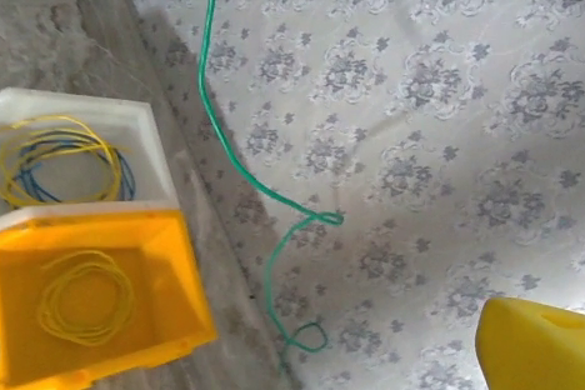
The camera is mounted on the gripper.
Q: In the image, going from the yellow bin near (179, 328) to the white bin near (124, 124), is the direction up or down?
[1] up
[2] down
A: 1
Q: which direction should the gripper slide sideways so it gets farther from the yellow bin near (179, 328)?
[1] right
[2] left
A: 1
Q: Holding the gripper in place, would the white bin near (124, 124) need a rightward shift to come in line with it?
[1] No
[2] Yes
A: 2
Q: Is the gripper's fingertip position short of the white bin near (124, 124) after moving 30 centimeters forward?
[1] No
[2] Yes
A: 2
